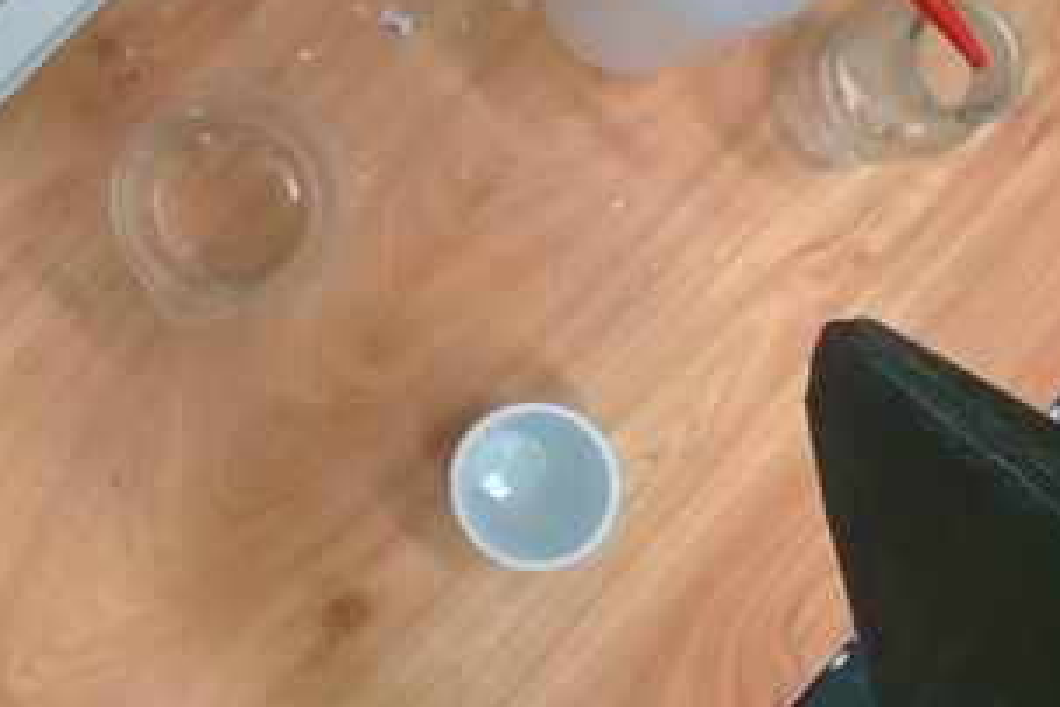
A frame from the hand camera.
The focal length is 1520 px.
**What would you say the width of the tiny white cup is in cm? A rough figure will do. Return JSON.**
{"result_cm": 5}

